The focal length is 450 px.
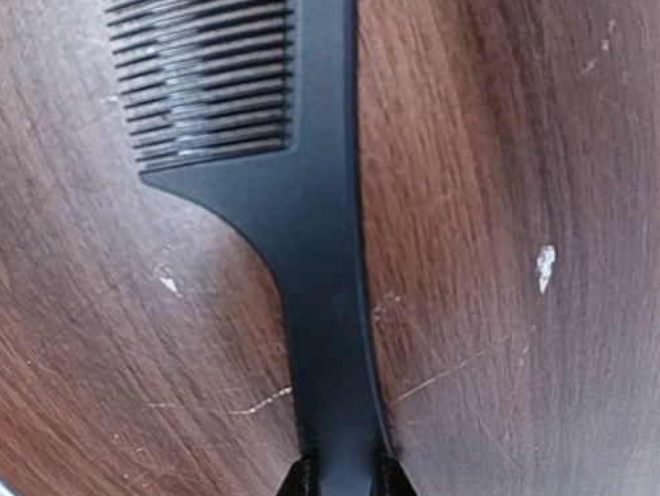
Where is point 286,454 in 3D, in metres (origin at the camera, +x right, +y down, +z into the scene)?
(-0.010, 0.047, 0.095)

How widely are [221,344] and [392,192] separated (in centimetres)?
4.2

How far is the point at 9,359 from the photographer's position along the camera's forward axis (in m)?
0.086

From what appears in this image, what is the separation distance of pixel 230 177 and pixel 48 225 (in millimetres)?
36

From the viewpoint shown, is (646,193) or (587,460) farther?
(587,460)

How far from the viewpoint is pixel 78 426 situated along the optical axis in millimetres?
96

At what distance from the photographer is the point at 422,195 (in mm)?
65

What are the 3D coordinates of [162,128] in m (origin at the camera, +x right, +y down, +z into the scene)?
(-0.025, -0.017, 0.061)

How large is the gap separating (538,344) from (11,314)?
10.9 centimetres

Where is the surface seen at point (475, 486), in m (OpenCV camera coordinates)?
(0.038, 0.062, 0.102)

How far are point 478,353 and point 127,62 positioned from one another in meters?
0.077

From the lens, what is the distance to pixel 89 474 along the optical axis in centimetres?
10.8

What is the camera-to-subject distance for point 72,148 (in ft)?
0.205

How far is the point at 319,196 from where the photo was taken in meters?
0.065

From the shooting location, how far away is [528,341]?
0.078m

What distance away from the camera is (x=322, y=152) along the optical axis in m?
0.062

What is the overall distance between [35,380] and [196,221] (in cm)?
6.5

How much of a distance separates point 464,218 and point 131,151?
5.2cm

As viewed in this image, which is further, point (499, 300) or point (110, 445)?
point (110, 445)

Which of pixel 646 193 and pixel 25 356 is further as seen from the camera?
pixel 25 356

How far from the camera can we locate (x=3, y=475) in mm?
118
